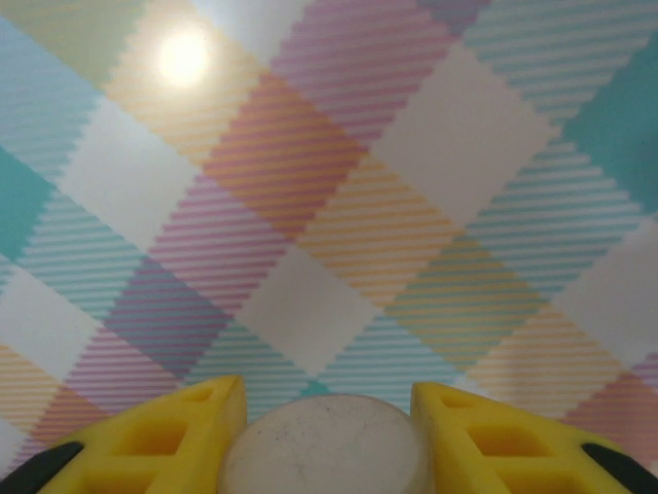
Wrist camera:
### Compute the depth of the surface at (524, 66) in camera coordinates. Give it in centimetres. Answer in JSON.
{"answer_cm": 25.0}

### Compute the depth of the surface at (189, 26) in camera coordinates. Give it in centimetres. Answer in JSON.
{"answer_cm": 26.6}

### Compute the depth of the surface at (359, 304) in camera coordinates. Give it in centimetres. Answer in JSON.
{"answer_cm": 31.9}

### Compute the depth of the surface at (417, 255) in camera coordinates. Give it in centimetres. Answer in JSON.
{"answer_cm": 30.0}

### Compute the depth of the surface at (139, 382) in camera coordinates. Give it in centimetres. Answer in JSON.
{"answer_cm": 37.4}

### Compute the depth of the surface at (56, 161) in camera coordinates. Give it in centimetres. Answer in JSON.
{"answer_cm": 31.0}

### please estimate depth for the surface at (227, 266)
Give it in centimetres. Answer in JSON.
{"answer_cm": 32.2}

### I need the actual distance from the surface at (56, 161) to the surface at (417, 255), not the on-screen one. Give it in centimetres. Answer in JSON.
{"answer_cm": 28.7}

